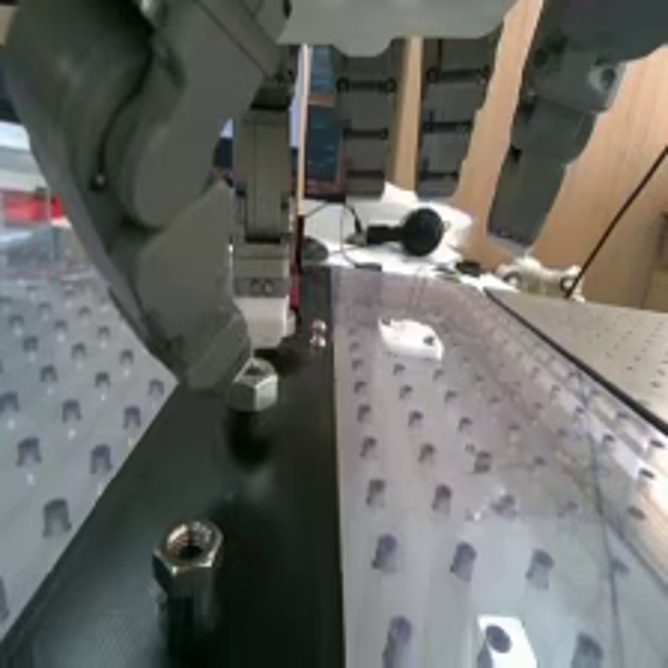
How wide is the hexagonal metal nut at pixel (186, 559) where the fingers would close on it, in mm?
Around 13 mm, I'd say.
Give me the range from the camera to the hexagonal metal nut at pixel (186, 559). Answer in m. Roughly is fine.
The depth is 0.09 m.
